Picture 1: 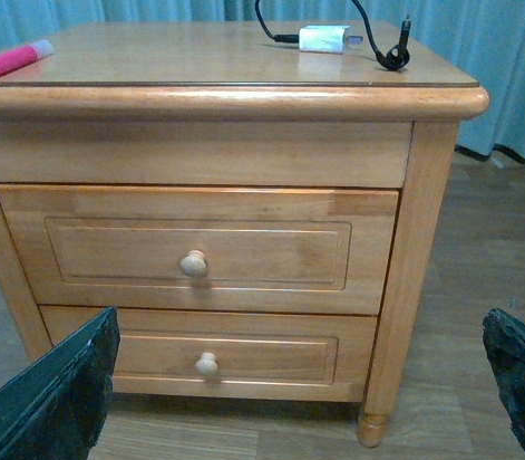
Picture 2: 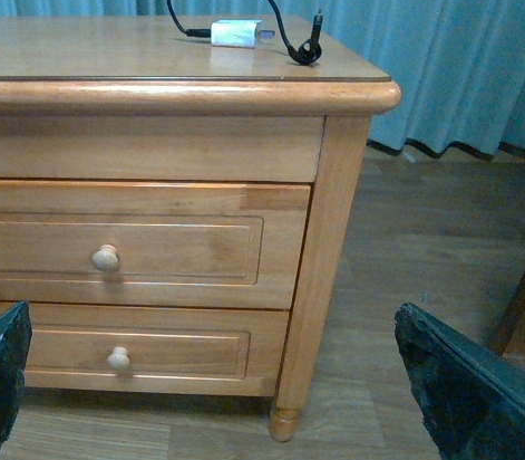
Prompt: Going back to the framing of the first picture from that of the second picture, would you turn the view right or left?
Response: Left

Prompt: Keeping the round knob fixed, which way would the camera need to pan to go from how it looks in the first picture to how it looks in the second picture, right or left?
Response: Right

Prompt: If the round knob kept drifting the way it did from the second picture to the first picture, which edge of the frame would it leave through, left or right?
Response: Right

